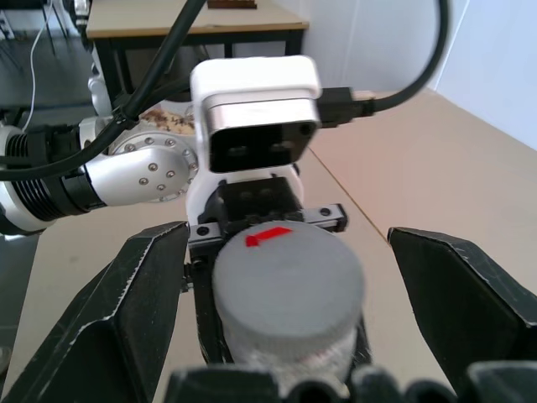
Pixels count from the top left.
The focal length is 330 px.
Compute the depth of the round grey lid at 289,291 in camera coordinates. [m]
approx. 0.102 metres

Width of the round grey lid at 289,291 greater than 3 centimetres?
yes

